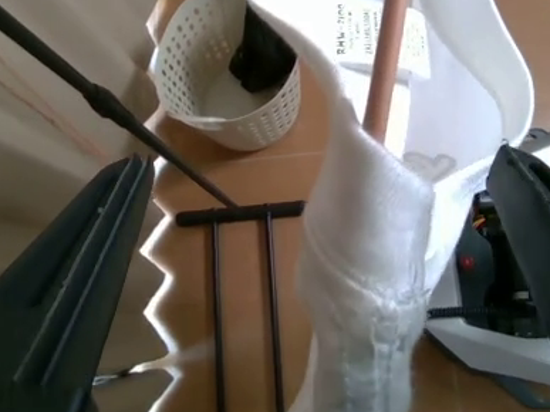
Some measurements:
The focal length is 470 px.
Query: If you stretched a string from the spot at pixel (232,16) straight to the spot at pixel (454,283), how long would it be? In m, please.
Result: That's roughly 0.95 metres.
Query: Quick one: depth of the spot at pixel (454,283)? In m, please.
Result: I'd say 1.00 metres.
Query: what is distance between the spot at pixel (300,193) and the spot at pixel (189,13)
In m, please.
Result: ~0.60 metres
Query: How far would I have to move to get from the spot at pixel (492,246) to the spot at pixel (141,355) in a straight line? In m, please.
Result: Roughly 0.89 metres in a straight line.
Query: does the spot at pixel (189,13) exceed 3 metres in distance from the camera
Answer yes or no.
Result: No
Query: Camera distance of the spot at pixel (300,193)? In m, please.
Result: About 1.38 metres.
